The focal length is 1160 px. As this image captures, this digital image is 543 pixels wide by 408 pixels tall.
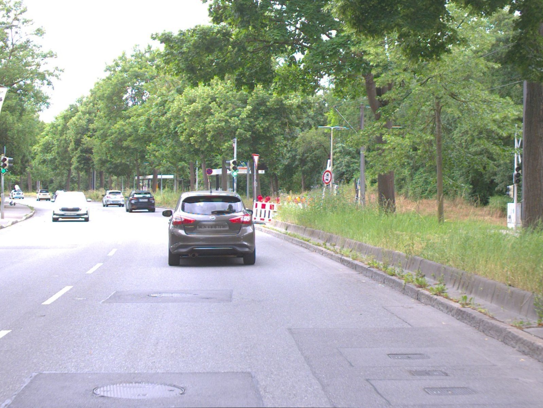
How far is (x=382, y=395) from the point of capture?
28.8 feet

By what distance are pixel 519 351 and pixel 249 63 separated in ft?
77.4

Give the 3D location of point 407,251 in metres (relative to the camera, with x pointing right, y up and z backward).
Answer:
(2.43, -0.84, -20.93)

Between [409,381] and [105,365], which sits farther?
[105,365]

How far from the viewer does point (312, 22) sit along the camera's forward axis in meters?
31.2

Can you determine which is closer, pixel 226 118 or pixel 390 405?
pixel 390 405

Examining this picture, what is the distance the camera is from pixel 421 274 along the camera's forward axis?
18183 millimetres

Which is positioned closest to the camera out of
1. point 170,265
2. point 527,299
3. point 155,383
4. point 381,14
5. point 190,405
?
point 190,405

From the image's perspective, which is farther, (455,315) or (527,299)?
(455,315)

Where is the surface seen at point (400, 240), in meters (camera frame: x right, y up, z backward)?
(2.40, -0.67, -21.69)

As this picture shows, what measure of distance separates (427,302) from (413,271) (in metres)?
2.92

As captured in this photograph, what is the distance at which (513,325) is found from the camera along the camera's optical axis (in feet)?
40.0

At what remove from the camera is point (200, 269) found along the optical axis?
23.0m

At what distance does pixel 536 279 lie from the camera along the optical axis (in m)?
12.6

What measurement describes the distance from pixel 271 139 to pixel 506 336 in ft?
168

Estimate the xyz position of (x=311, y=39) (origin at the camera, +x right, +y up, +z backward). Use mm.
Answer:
(1262, 5197, -37190)

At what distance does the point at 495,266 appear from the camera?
14.7 meters

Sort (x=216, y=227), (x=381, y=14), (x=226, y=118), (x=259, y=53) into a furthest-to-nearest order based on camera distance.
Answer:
(x=226, y=118), (x=259, y=53), (x=216, y=227), (x=381, y=14)

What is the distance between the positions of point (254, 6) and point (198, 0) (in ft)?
15.2

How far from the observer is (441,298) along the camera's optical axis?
49.6 feet

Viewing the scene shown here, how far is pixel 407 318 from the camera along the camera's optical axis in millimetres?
13974

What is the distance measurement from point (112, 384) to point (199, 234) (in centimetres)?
1340

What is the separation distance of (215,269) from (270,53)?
13525mm
